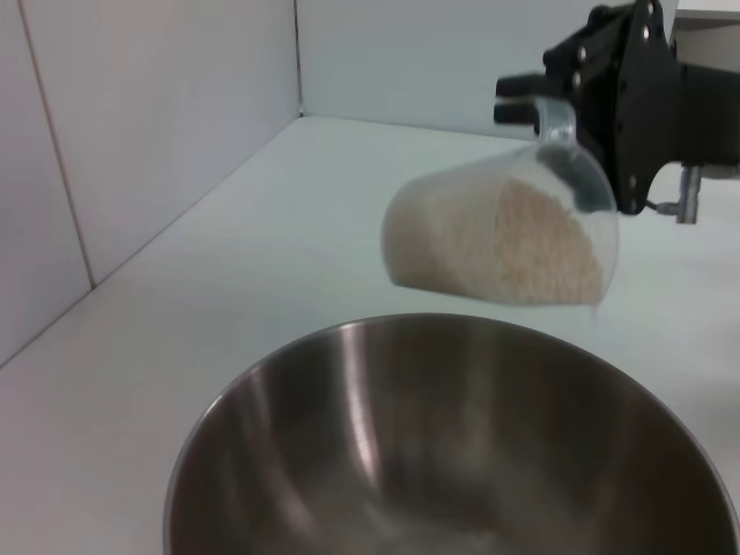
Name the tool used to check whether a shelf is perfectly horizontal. A spirit level
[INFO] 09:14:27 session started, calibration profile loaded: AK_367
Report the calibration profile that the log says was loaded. AK_367
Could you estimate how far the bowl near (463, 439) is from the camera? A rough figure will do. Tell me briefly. Somewhere near 15 inches.
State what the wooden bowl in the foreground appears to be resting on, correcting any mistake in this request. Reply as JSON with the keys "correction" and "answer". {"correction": "The bowl looks like metal, not wood.", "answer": "a white surface"}
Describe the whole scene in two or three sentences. A black gripper holds a clear cup, tilted on its side and filled with pale, rice-like grains, above a white surface. A shiny metal bowl sits in the foreground, and plain white panels stand behind.
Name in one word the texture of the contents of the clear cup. Grainy
